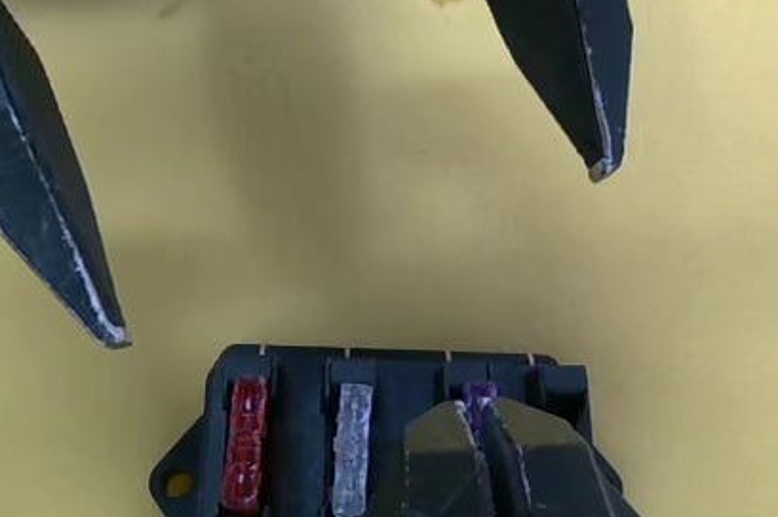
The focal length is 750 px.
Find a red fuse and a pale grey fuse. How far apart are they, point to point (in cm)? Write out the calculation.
Red fuse: at (250, 392), depth ≈ 12.2 cm
Pale grey fuse: at (352, 445), depth ≈ 12.1 cm
Difference in the image plane ≈ 1.9 cm
Depth difference = 12.2 - 12.1 = 0.1 cm
Distance = √(difference in the image plane² + depth difference²) = √(1.9² + 0.1²) = 1.9 cm
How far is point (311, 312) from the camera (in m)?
0.144
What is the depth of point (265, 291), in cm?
14.5
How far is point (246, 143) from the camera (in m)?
0.156
